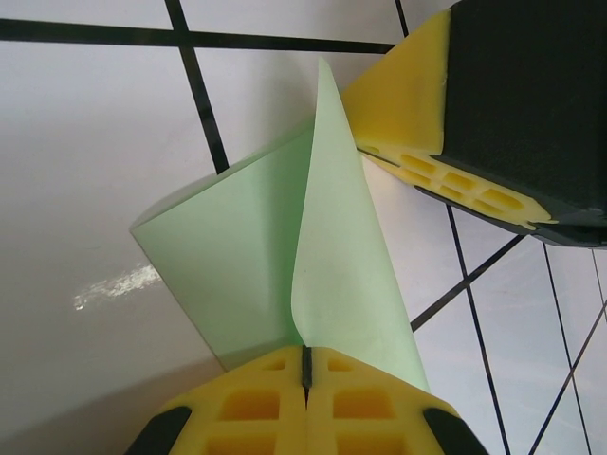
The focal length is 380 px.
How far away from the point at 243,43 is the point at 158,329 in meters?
0.07

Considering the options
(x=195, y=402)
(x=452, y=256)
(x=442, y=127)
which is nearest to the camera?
(x=195, y=402)

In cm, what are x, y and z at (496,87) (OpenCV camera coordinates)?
(4.4, -3.2, 8.3)

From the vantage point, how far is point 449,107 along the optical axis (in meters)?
0.09

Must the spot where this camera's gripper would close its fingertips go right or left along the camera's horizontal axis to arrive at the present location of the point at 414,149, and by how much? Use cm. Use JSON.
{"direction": "right", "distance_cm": 2.6}

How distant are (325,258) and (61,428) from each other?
0.07 m

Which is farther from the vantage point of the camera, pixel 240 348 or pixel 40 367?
pixel 240 348

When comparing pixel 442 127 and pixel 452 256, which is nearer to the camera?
pixel 442 127

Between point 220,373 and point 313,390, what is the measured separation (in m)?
0.03

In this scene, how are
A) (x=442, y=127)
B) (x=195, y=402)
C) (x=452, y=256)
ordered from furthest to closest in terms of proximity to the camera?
(x=452, y=256), (x=442, y=127), (x=195, y=402)

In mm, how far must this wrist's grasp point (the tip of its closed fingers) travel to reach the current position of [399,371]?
37

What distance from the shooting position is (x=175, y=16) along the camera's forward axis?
88 millimetres

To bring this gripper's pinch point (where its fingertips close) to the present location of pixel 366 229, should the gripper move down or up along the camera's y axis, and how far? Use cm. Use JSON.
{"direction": "up", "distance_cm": 3.4}

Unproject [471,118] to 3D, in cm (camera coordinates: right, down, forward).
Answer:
(3.8, -2.5, 8.4)

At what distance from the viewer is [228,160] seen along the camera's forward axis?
93 mm

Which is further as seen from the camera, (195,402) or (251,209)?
(251,209)

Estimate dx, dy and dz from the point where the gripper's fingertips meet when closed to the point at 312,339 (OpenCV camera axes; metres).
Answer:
(0.001, -0.005, 0.006)

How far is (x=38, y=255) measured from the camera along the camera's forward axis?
66 millimetres

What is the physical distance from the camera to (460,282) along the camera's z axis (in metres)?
0.16

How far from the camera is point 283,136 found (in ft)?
0.34

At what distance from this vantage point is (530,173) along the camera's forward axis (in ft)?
0.26

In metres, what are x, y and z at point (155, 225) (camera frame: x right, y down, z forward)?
(-0.031, -0.001, 0.080)

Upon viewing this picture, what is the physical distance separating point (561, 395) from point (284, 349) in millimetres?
220

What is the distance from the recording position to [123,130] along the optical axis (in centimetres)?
7.8

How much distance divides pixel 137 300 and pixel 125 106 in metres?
0.04

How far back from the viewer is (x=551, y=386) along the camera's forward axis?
21.2 centimetres

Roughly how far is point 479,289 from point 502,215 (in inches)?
2.60
